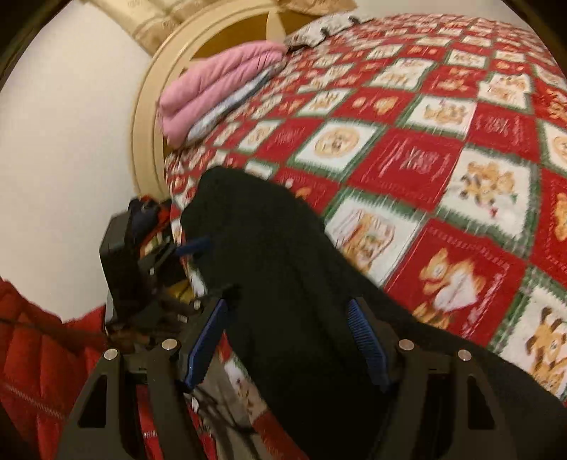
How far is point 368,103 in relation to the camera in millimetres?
234

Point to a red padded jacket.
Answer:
[35,354]

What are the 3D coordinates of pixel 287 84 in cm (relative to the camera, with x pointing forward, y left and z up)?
(47.6, -0.5, 43.0)

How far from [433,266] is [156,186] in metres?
1.190

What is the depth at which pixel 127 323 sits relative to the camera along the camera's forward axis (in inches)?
6.74

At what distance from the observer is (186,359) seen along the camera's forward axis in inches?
2.50

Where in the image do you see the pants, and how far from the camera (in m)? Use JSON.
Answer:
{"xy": [284, 248], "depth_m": 0.190}

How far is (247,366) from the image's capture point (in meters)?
0.165

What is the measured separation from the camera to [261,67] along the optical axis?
2.002ft

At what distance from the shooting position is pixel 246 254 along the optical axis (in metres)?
0.219

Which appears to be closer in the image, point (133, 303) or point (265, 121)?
point (133, 303)

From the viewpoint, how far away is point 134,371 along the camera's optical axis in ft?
0.185

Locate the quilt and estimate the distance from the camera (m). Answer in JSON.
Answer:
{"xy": [425, 159], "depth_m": 0.155}

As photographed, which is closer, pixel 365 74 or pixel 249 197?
pixel 249 197

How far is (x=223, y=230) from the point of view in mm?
266

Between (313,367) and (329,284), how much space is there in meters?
0.060

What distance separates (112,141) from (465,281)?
1.254 meters

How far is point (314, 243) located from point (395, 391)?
13.3 cm

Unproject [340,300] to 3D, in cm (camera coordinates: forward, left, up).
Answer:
(14.2, -3.7, -3.9)
